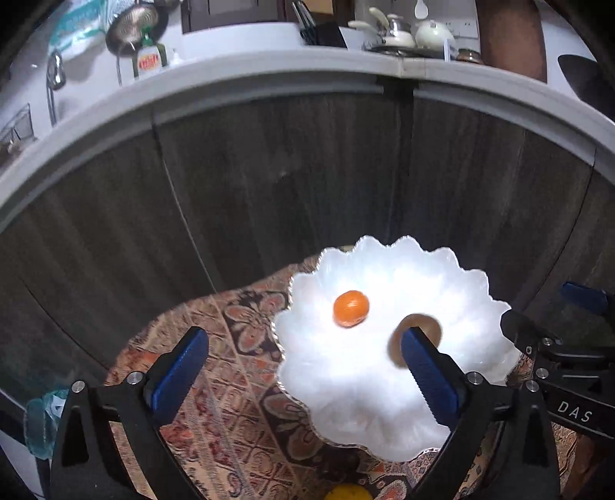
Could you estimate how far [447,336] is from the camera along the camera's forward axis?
257mm

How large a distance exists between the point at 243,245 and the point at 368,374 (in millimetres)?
300

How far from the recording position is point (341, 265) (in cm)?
31.1

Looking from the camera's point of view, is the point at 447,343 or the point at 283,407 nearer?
the point at 283,407

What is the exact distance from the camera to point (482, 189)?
295 mm

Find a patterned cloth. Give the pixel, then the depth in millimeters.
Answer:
(231,385), 245 millimeters

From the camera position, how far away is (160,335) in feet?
0.973

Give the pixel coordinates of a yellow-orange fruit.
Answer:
[350,493]

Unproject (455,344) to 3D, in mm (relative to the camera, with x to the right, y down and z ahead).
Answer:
(193, 106, 246)

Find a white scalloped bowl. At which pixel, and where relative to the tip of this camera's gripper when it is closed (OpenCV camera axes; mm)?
(384, 435), offset (78, 135, 45)

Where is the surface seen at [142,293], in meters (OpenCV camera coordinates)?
(-0.307, 0.061, 0.369)

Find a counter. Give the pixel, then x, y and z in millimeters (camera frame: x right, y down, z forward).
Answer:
[269, 77], at (-51, -265, 263)

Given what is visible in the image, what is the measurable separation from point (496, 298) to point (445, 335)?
188 millimetres

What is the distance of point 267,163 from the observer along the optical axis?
350 mm

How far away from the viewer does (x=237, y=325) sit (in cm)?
30.9

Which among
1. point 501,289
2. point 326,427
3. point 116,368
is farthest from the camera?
point 501,289

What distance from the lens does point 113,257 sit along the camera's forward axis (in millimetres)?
303

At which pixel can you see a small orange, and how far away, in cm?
(351, 309), 27.4 cm

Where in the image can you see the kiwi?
[421, 325]

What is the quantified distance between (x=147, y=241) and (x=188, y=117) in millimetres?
204

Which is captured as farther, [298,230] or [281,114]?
[298,230]

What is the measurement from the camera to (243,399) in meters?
0.232

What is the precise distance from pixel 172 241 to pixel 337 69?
38.5 cm
